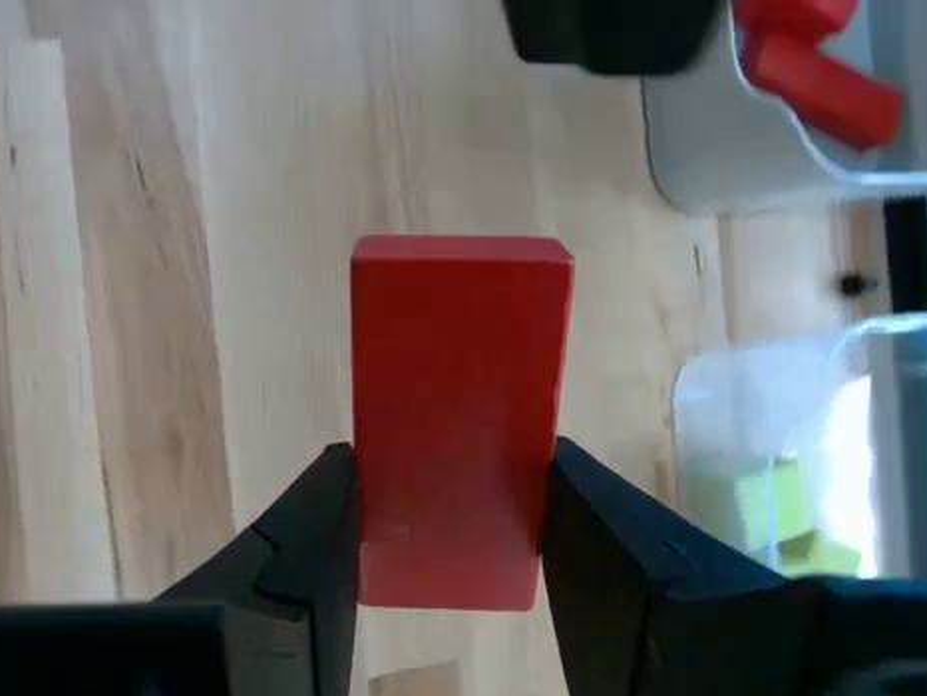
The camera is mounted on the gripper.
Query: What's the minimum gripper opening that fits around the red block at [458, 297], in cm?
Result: Approximately 2.9 cm.
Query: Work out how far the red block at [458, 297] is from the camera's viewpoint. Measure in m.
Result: Approximately 0.087 m.
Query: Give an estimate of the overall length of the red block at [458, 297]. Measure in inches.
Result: Approximately 2.3 in.
